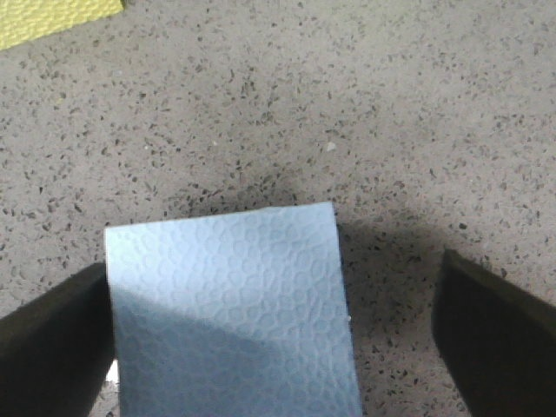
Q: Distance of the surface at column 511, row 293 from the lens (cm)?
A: Roughly 7.8 centimeters.
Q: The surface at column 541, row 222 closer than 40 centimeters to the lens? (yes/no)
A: yes
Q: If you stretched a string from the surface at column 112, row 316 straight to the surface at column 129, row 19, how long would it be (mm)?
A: It's about 133 millimeters.
